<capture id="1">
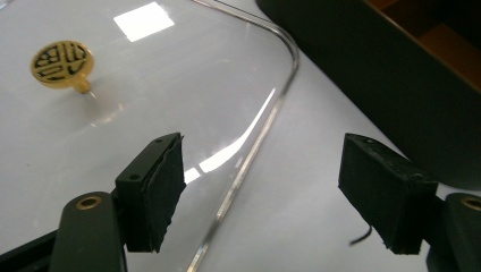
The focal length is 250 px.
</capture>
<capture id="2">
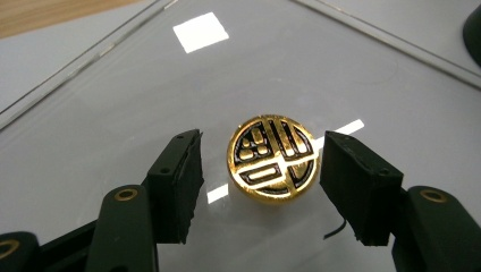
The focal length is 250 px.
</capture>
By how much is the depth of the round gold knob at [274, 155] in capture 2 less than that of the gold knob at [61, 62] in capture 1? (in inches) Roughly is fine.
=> 2
